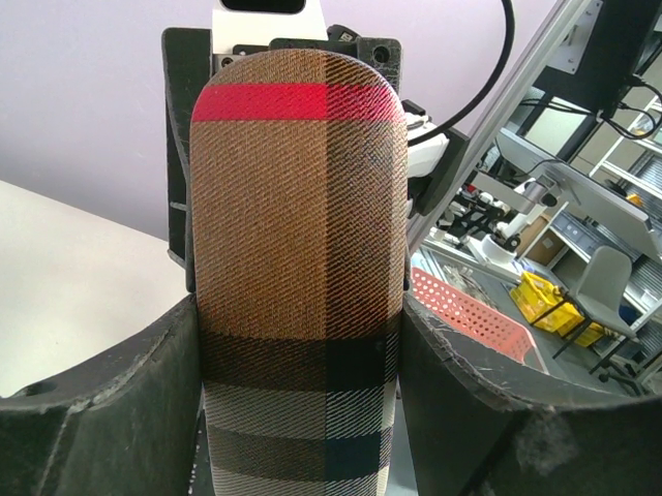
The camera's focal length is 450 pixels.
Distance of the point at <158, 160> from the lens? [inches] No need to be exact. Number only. 28
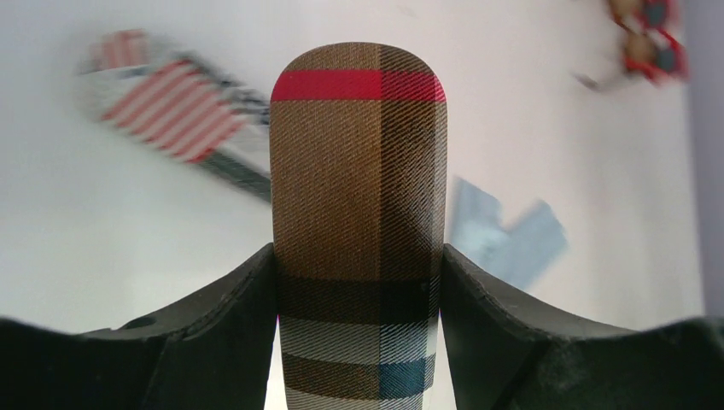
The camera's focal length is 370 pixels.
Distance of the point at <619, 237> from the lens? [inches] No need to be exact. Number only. 20
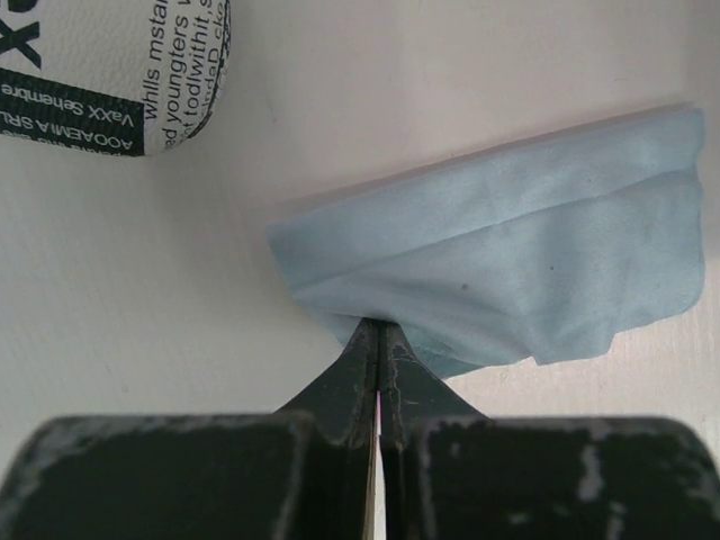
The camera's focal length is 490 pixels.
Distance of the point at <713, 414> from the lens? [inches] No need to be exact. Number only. 7
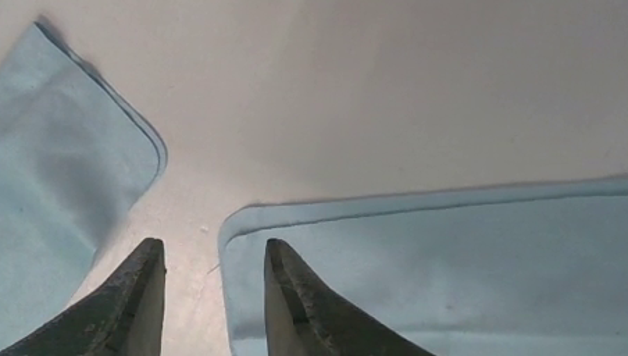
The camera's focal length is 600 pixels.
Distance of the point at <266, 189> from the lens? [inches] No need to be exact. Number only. 8
